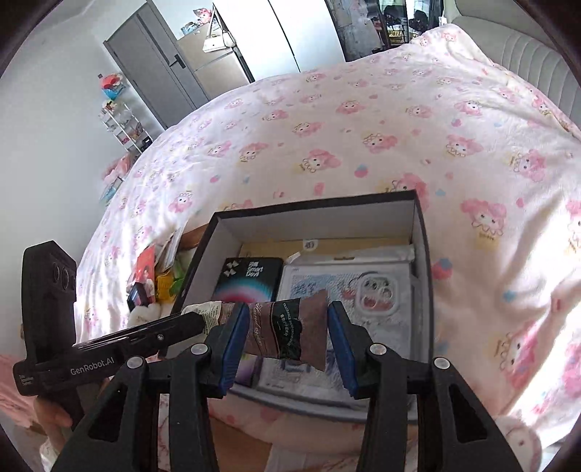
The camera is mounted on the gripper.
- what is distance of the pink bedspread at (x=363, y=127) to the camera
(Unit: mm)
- The depth is 482mm.
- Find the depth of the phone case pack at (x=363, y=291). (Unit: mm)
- Roughly 253mm from the viewpoint.
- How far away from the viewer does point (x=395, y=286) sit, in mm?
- Roughly 240mm.
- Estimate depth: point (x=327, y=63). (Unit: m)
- Its depth is about 1.307m.
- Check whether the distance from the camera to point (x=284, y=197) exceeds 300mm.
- Yes
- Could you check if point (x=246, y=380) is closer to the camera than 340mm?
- Yes
